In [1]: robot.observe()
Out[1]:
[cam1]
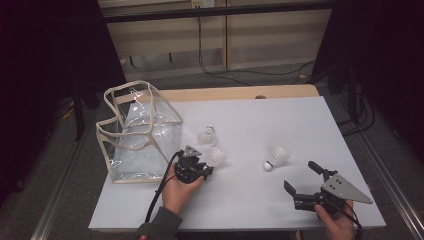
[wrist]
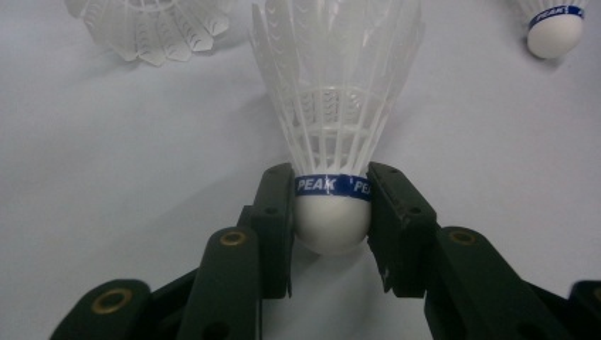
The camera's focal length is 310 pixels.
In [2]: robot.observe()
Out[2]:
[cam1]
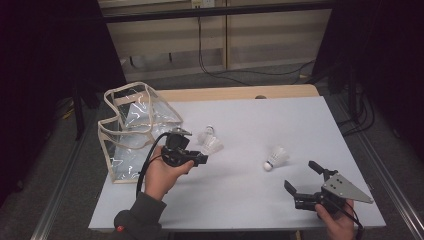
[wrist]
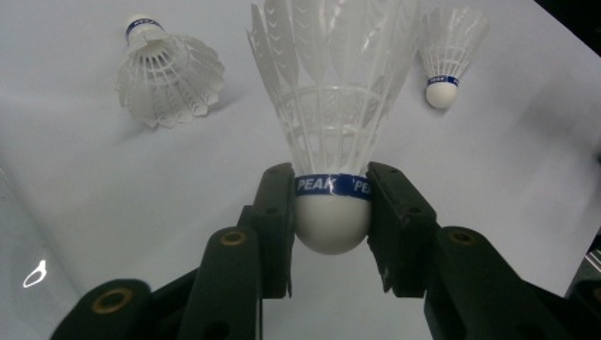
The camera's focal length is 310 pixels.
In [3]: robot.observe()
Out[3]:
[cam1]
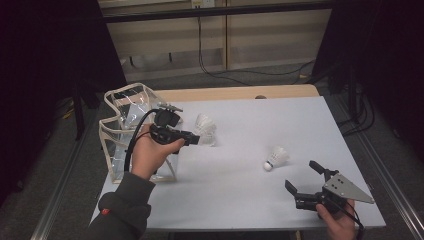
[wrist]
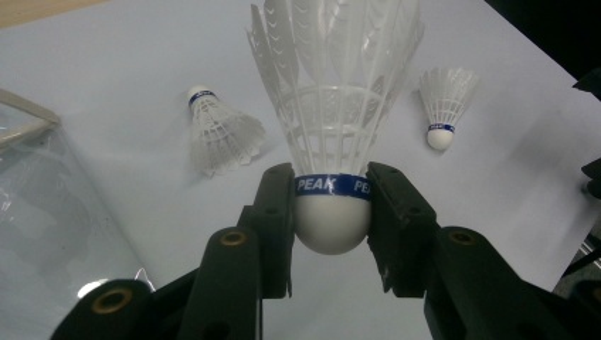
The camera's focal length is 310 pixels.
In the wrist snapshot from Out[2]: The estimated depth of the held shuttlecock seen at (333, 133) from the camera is 8 centimetres.
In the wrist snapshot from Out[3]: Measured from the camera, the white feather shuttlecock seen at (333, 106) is 8 centimetres away.
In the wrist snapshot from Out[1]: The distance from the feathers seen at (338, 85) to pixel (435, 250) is 4 centimetres.
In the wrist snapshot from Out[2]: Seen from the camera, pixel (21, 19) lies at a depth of 21 centimetres.
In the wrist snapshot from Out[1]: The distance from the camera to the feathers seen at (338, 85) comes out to 8 centimetres.
